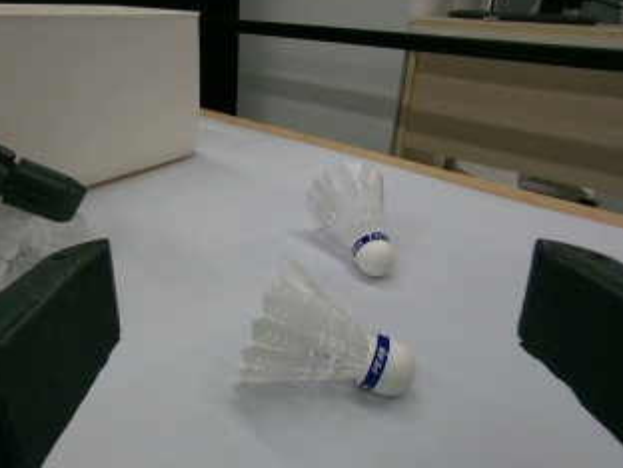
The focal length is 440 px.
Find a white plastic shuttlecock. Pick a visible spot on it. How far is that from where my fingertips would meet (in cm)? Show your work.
Where the fingertips would meet: at (313, 253), depth: about 11.2 cm
White plastic shuttlecock: at (346, 195), depth: about 30.6 cm
Ahead = object depth - fingertip depth = 30.6 - 11.2 = 19.4 cm
Right of the fingertips: about 3.9 cm
Down from the fingertips: about -2.9 cm
Total distance = sqrt(ahead^2 + right^2 + down^2) = sqrt(19.4^2 + 3.9^2 + (-2.9)^2) = 20.0 cm
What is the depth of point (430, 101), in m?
1.447
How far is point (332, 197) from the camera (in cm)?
30.9
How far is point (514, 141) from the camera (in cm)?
133.8
